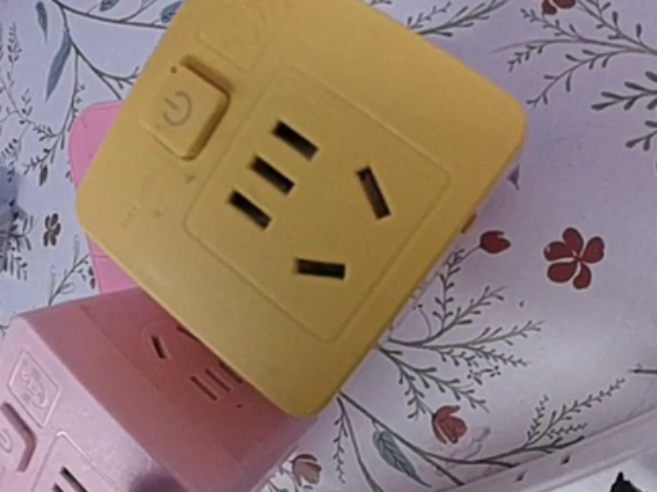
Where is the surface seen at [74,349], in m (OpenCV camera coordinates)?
(-0.052, 0.021, 0.104)

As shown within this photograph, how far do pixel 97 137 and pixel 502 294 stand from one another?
0.135m

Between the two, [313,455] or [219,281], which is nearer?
[219,281]

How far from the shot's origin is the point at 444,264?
160 millimetres

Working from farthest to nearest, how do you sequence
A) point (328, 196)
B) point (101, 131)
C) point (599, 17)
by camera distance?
1. point (101, 131)
2. point (599, 17)
3. point (328, 196)

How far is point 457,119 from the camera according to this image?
0.073 metres

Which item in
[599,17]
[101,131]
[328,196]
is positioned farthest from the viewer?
[101,131]

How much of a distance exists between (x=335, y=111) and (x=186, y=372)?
0.068 meters

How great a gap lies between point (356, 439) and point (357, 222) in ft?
0.366

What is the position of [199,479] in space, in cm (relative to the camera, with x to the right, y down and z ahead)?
(-2.4, 4.3, 9.5)

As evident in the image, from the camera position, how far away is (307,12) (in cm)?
7.9

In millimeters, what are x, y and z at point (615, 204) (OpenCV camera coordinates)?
(78, -11, 138)

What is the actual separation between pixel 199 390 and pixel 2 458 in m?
0.052

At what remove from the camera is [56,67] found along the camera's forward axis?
0.270m

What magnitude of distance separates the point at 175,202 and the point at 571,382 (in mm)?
114

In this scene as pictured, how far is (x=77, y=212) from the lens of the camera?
9.5 centimetres

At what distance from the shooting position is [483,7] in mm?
160

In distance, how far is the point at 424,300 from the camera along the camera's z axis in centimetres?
16.3

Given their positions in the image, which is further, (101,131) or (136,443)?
(101,131)

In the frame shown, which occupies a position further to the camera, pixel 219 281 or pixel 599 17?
pixel 599 17

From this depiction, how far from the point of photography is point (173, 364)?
0.117m

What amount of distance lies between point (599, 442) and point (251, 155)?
10.8 centimetres

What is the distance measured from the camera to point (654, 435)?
0.106 meters
